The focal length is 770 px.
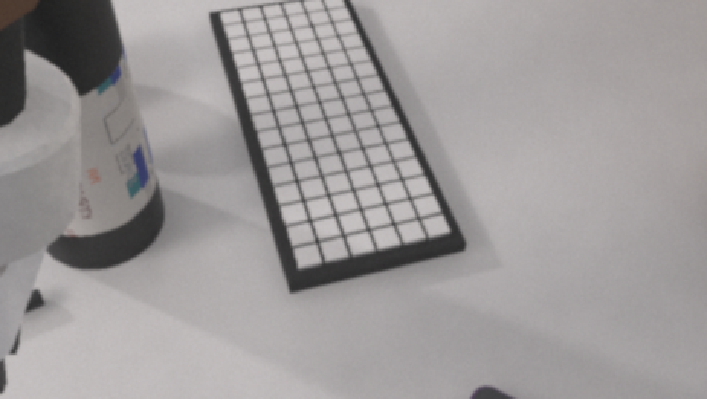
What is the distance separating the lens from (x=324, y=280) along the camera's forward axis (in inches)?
20.73

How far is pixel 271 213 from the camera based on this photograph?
554mm

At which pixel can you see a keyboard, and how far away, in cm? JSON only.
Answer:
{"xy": [330, 144], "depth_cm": 59.4}

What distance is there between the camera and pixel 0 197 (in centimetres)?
25.4

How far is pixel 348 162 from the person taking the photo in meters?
0.583

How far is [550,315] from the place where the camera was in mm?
524

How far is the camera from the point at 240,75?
0.639 meters

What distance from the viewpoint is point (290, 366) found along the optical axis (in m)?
0.495

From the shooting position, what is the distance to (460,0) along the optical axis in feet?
2.432
